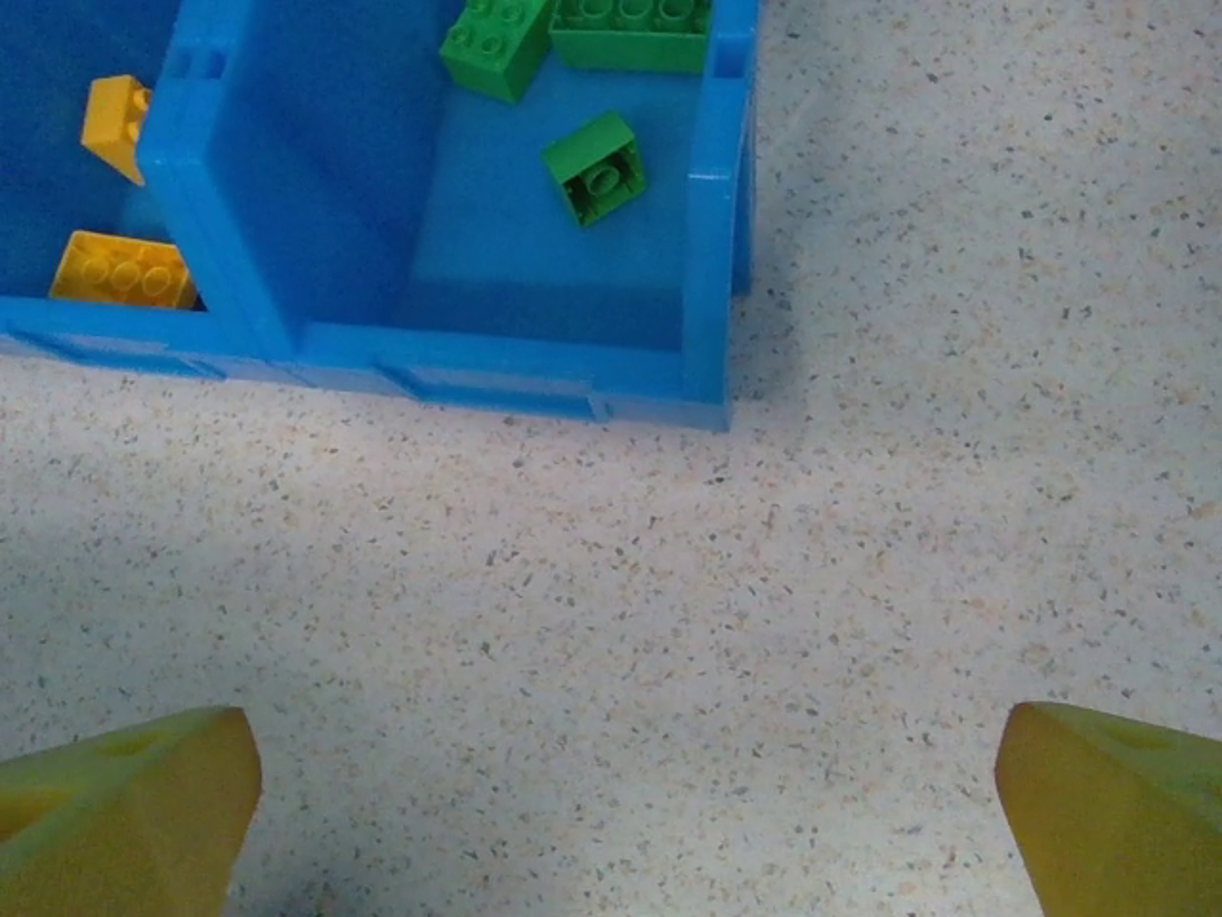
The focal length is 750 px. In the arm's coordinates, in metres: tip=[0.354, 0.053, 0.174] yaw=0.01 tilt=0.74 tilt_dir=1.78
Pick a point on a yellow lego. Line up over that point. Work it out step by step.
Yellow lego: at (117, 113)
Where the gripper would land: (711, 698)
Error right in the image ≈ -0.237 m
Error up in the image ≈ 0.237 m
Image right, in the arm's axes = (cos(yaw), sin(yaw)) = (cos(0.01), sin(0.01)) = (1.000, 0.010)
Image up, in the arm's axes = (-sin(yaw), cos(yaw)) = (-0.010, 1.000)
Move = error right × image right + error up × image up = -0.237 × (1.000, 0.010) + 0.237 × (-0.010, 1.000) = (-0.239, 0.235) m
Goal = tip + move = (0.354, 0.053) + (-0.239, 0.235) = (0.115, 0.288) m
Distance to move = √((-0.239)² + 0.235²) = 0.335 m
Lined up already (within 0.02 m)? 0.335 ≥ 0.02, so no
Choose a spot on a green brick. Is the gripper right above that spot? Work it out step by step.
Green brick: at (596, 33)
Where the gripper would land: (711, 698)
Error right in the image ≈ -0.032 m
Error up in the image ≈ 0.249 m
Image right, in the arm's axes = (cos(yaw), sin(yaw)) = (cos(0.01), sin(0.01)) = (1.000, 0.010)
Image up, in the arm's axes = (-sin(yaw), cos(yaw)) = (-0.010, 1.000)
Move = error right × image right + error up × image up = -0.032 × (1.000, 0.010) + 0.249 × (-0.010, 1.000) = (-0.034, 0.249) m
Goal = tip + move = (0.354, 0.053) + (-0.034, 0.249) = (0.320, 0.302) m
Distance to move = √((-0.034)² + 0.249²) = 0.251 m
Lined up (within 0.02 m)? 0.251 ≥ 0.02, so no
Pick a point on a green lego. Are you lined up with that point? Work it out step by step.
Green lego: at (596, 167)
Where the gripper would land: (711, 698)
Error right in the image ≈ -0.031 m
Error up in the image ≈ 0.185 m
Image right, in the arm's axes = (cos(yaw), sin(yaw)) = (cos(0.01), sin(0.01)) = (1.000, 0.010)
Image up, in the arm's axes = (-sin(yaw), cos(yaw)) = (-0.010, 1.000)
Move = error right × image right + error up × image up = -0.031 × (1.000, 0.010) + 0.185 × (-0.010, 1.000) = (-0.033, 0.185) m
Goal = tip + move = (0.354, 0.053) + (-0.033, 0.185) = (0.321, 0.238) m
Distance to move = √((-0.033)² + 0.185²) = 0.188 m
Lined up (within 0.02 m)? 0.188 ≥ 0.02, so no
